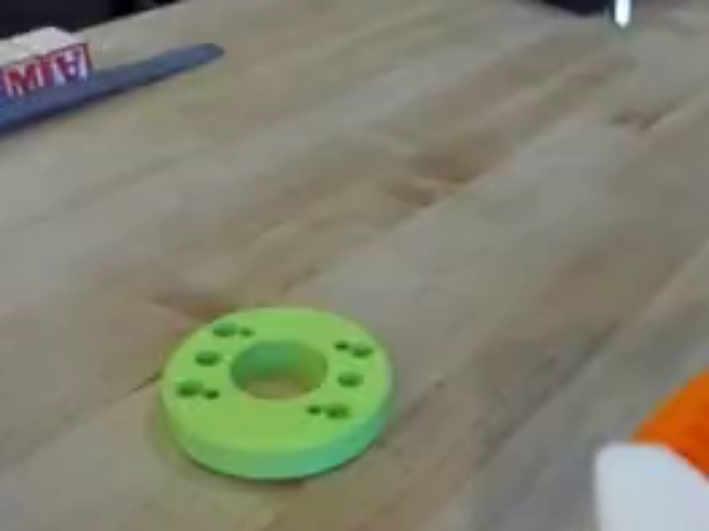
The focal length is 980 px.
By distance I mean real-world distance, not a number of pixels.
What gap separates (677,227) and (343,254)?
0.19 m

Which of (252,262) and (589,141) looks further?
(589,141)

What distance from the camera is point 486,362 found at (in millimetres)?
441

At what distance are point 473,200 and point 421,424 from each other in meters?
0.19

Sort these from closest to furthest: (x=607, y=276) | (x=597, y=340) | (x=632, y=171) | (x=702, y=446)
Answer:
(x=702, y=446) < (x=597, y=340) < (x=607, y=276) < (x=632, y=171)

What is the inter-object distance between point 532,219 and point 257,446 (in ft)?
0.78

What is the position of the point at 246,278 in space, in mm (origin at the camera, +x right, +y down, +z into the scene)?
(-50, 7, 494)

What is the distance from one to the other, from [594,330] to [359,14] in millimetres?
417

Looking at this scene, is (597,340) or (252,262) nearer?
(597,340)

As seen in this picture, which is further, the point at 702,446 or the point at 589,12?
the point at 589,12

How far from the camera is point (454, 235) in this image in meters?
0.53

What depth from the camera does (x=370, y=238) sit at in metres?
0.53

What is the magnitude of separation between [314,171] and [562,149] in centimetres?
15.7

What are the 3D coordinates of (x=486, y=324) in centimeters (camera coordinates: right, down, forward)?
(6.3, 2.8, 46.4)

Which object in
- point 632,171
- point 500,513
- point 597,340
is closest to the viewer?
point 500,513

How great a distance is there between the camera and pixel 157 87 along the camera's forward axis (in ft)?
2.19

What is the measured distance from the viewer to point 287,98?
66.3 cm

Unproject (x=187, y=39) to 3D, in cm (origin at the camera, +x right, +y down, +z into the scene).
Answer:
(-11.3, -15.8, 73.7)

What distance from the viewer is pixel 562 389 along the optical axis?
0.42m

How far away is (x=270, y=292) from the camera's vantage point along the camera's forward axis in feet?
1.59

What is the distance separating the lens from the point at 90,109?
0.64 m

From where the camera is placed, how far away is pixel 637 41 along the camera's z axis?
0.78m

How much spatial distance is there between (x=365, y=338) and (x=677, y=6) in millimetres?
573
